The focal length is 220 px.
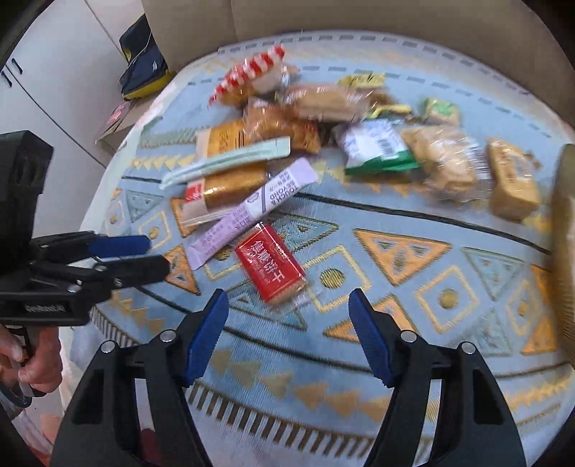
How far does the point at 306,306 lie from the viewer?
161mm

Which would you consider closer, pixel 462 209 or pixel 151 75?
pixel 462 209

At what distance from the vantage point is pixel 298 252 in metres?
0.18

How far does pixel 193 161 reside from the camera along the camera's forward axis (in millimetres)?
234

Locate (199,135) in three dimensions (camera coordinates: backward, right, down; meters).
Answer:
(-0.219, -0.099, -0.115)

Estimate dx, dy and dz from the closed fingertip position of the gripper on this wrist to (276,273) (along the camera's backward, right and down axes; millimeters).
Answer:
(-34, -9, -10)

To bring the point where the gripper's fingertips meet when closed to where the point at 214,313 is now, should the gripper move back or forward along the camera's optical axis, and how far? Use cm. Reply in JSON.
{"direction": "back", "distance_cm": 3.2}

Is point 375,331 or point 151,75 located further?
point 151,75

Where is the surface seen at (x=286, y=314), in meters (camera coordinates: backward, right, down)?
(-0.162, -0.001, 0.059)

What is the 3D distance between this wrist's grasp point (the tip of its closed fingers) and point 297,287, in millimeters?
33

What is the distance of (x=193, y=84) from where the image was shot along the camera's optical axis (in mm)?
322

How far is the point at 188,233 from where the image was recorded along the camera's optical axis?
0.20m

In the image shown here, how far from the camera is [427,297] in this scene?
0.461ft

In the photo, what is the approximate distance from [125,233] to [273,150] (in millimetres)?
212

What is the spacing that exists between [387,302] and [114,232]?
12.73 inches

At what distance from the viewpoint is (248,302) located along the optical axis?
0.563 feet

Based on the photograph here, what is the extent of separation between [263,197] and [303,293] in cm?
8.1

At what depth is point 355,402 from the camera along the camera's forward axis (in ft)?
0.41

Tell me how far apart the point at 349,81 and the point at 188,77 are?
0.35 meters

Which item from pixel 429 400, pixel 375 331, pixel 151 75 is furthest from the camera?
pixel 151 75

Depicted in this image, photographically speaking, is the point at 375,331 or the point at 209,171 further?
the point at 209,171

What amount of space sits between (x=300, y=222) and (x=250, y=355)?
0.12m

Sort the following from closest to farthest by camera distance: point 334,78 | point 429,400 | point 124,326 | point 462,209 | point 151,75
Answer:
1. point 429,400
2. point 462,209
3. point 124,326
4. point 334,78
5. point 151,75

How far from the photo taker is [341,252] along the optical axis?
0.17 meters

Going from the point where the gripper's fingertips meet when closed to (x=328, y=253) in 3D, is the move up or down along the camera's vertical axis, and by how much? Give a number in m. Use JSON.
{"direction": "up", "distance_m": 0.023}

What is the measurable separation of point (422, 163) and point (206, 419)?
29.1 cm

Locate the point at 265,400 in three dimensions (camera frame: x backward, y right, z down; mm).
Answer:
(-139, -17, 128)
